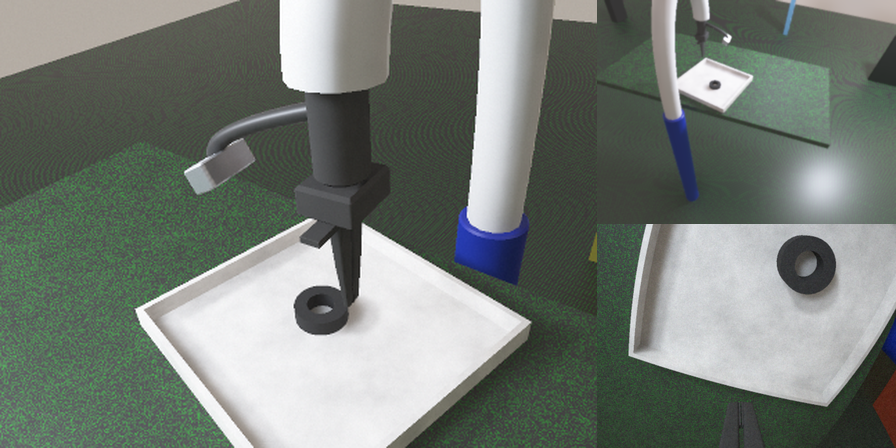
[request] From this vantage point, how far off is the point at (703, 369) (m)? Format: JSON
[reply] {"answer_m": 0.257}
[request] depth check: the point at (655, 436) vs the tray at pixel (751, 315), which is farther
Format: JSON
[reply] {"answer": "point at (655, 436)"}
[request] How much distance separates the camera from the point at (714, 292) (m)? Format: JSON
[reply] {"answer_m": 0.220}
